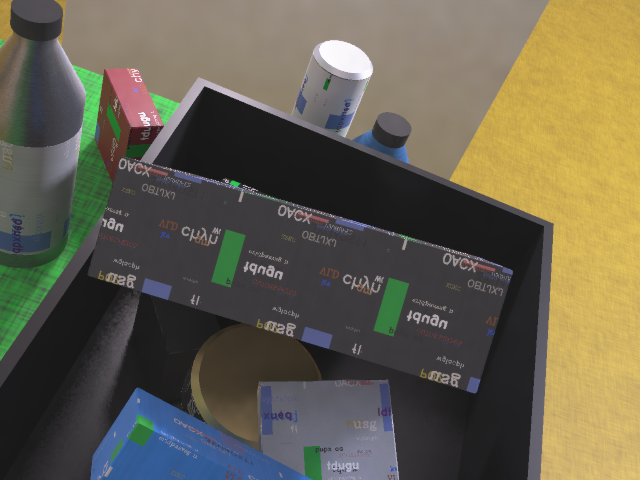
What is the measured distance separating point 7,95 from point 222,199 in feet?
0.601

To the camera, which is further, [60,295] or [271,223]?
[60,295]

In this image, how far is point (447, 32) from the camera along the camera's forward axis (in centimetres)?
103.3

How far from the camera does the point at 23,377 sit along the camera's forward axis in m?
0.452

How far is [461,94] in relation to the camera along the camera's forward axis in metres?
1.089

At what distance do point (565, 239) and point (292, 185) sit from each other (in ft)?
4.627

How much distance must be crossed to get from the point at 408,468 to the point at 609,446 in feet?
3.600

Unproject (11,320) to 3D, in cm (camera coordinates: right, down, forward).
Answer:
(-21.8, 5.7, 58.3)

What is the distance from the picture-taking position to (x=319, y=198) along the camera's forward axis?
0.679 meters

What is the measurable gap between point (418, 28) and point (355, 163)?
450mm

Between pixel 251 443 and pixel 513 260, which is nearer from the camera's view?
pixel 251 443

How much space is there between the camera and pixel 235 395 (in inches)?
19.40

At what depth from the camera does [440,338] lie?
41.4 centimetres

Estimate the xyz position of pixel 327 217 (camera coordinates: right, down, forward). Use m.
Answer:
(0.004, -0.011, 0.418)

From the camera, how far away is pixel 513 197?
200.3cm

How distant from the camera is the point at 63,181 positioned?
0.574 metres

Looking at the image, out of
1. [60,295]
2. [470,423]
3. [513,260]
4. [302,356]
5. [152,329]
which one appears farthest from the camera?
[513,260]
